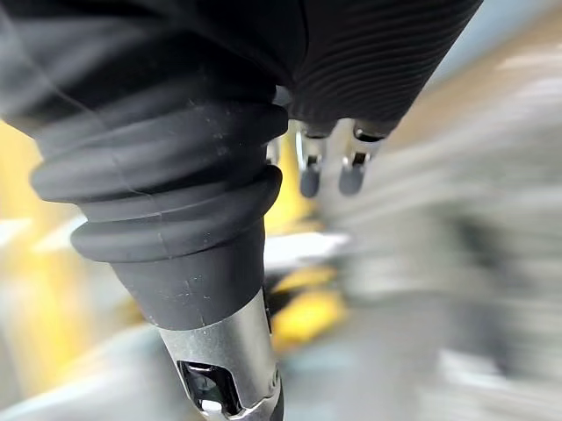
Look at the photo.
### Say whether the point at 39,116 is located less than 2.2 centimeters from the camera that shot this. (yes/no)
no

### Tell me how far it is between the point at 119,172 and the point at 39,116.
about 1.6 centimeters

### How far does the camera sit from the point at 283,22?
about 4.8 centimeters

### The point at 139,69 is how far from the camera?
about 4.3 centimeters

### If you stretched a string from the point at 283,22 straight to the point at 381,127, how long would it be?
about 7.3 centimeters

